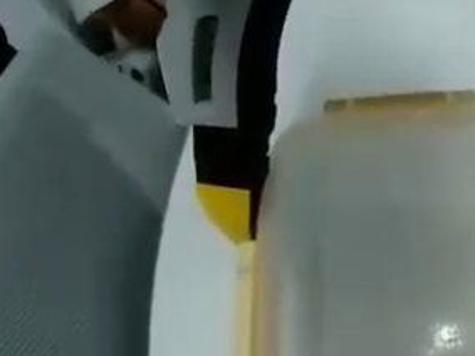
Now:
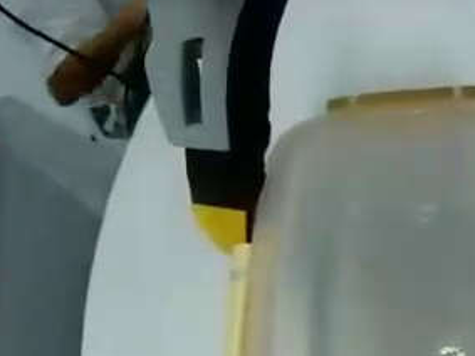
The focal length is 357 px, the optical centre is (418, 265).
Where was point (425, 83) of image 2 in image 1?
out of view
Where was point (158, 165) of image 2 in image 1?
hidden
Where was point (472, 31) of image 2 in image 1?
out of view
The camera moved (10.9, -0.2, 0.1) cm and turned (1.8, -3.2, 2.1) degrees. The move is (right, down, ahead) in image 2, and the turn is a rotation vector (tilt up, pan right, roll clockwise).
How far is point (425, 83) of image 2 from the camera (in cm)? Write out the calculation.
Match in image 1: out of view, so can't triangulate
Depth by eye ~ 22.5 cm
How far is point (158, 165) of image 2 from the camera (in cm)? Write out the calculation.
Match in image 1: hidden, so can't triangulate
Depth by eye ~ 22.9 cm
